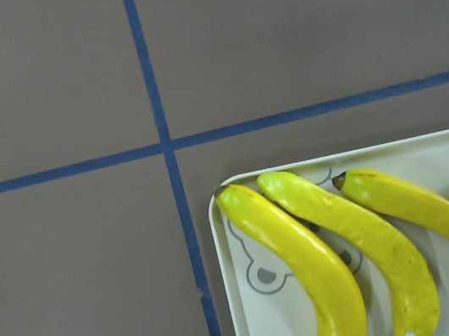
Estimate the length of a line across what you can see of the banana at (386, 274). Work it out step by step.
Physical span ≈ 16.3 cm
Opposite edges: (304, 179), (434, 331)
Span in the image = √((434 − 304)² + (331 − 179)²) = 200 px
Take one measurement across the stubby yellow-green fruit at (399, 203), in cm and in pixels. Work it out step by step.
Physical span ≈ 3.0 cm
Opposite edges: (394, 216), (409, 181)
Span in the image = √((409 − 394)² + (216 − 181)²) = 38 px
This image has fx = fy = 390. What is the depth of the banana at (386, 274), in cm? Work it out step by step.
Depth = focal length × physical span / span in the image = 390 × 16.3 / 200 = 31.8 cm
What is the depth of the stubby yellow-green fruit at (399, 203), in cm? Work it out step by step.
Depth = focal length × physical span / span in the image = 390 × 3.0 / 38 = 30.8 cm
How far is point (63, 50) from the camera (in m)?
0.361
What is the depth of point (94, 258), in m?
0.355
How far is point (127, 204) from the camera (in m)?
0.355
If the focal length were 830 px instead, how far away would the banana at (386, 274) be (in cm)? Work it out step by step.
Depth = focal length × physical span / span in the image = 830 × 16.3 / 200 = 67.6 cm
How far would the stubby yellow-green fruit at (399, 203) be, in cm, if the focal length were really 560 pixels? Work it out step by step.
Depth = focal length × physical span / span in the image = 560 × 3.0 / 38 = 44.2 cm
